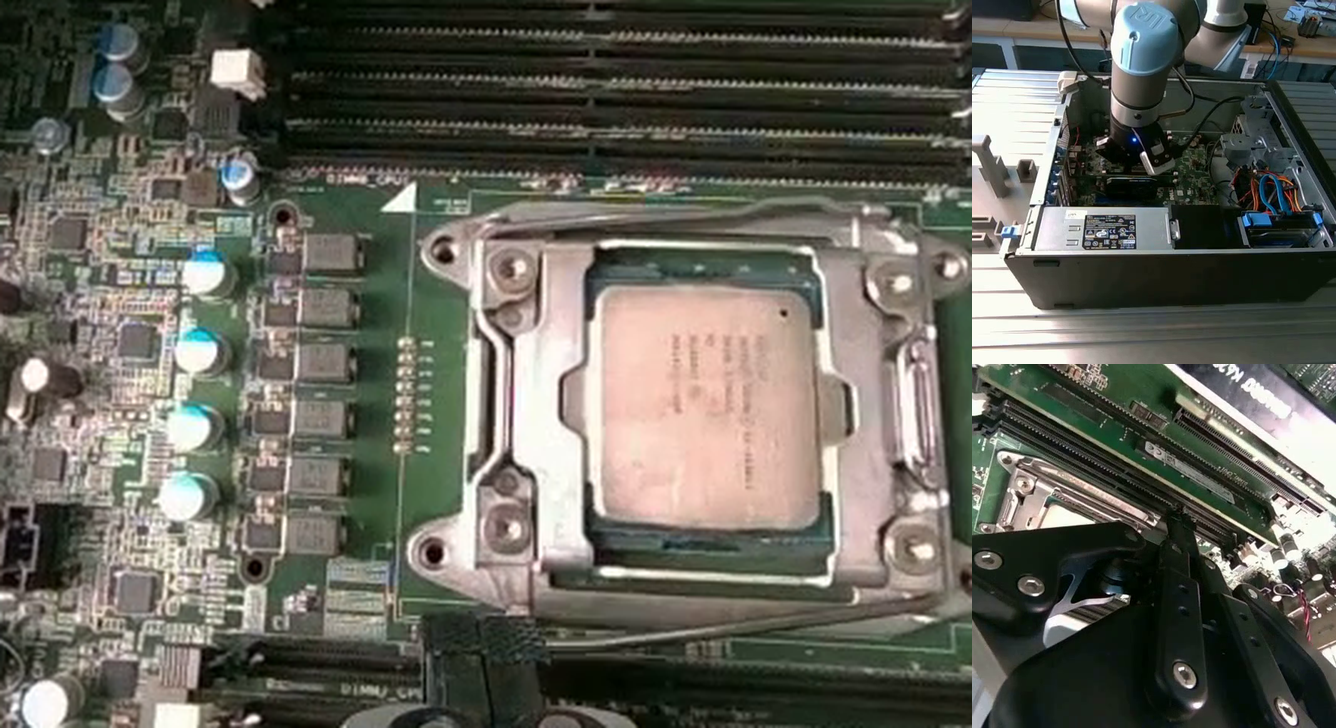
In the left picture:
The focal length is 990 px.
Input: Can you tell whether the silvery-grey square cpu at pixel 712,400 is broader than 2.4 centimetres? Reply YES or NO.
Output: YES.
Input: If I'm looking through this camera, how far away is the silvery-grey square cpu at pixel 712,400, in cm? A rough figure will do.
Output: About 17 centimetres.
